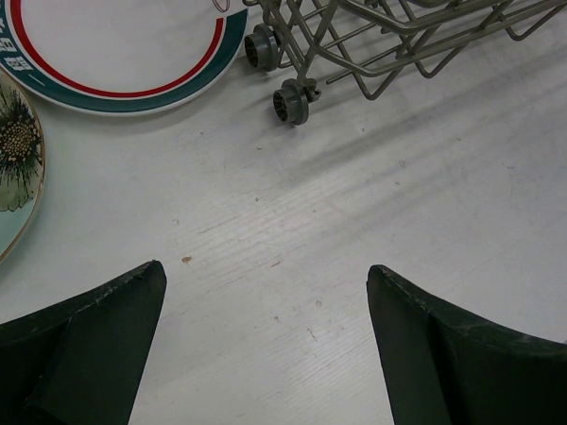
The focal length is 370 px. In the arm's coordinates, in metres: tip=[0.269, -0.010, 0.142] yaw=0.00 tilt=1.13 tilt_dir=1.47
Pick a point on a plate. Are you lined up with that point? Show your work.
Plate: at (102, 57)
Where the gripper would land if lowered straight down: (237, 293)
Gap right in the image: about -0.111 m
Gap up in the image: about 0.181 m
Image right, in the arm's axes = (cos(yaw), sin(yaw)) = (cos(0.00), sin(0.00)) = (1.000, 0.000)
Image up, in the arm's axes = (-sin(yaw), cos(yaw)) = (0.000, 1.000)
Move = gap right * image right + gap up * image up = -0.111 * (1.000, 0.000) + 0.181 * (0.000, 1.000) = (-0.111, 0.181) m
Target = tip + move = (0.269, -0.010) + (-0.111, 0.181) = (0.158, 0.171) m
Length of the move = sqrt((-0.111)^2 + 0.181^2) = 0.212 m
Lined up (within 0.02 m)? 0.212 >= 0.02, so no
